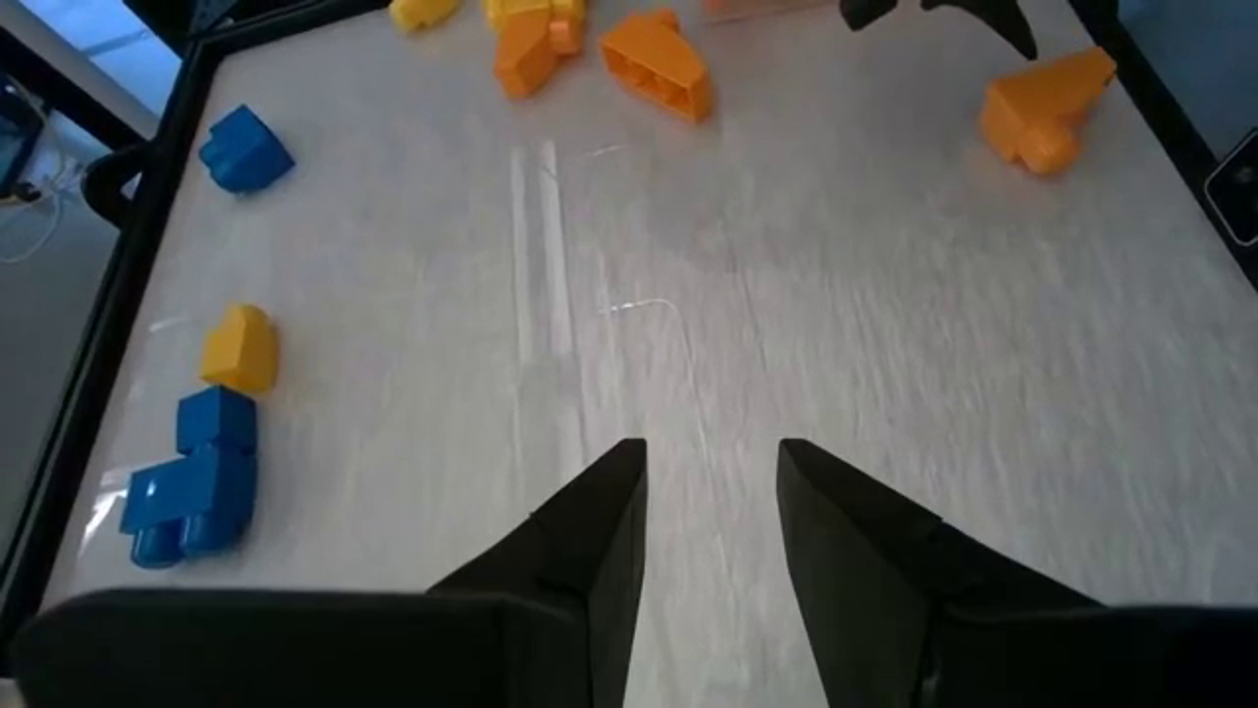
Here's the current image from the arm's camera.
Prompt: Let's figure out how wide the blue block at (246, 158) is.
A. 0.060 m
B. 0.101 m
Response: A.

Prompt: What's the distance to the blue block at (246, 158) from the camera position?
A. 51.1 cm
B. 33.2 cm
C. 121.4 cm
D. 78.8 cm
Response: A.

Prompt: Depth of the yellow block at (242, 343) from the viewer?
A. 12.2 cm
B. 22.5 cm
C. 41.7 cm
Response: C.

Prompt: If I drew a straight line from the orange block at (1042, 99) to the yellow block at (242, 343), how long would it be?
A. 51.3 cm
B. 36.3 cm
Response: A.

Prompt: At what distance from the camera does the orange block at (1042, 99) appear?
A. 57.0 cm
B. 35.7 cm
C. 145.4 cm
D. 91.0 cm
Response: B.

